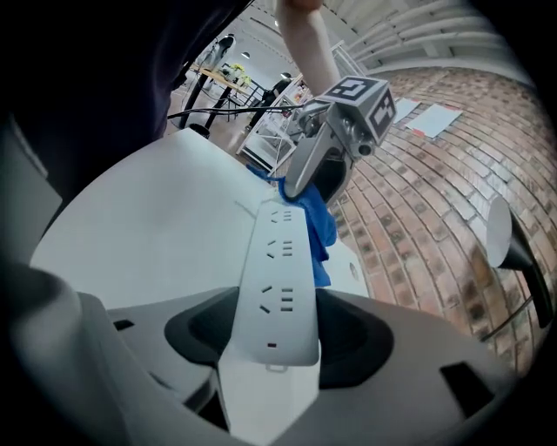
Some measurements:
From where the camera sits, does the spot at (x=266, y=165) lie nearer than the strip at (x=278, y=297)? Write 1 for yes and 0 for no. 0
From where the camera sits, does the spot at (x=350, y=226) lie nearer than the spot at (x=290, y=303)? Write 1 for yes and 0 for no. 0
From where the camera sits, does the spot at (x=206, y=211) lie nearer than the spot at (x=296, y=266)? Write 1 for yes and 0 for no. 0
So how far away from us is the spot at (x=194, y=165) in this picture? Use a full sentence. The spot at (x=194, y=165) lies at roughly 14.8 cm from the camera.
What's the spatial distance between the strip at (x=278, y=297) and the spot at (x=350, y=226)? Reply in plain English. Straight-line distance, the strip at (x=278, y=297) to the spot at (x=350, y=226): 54.9 cm.
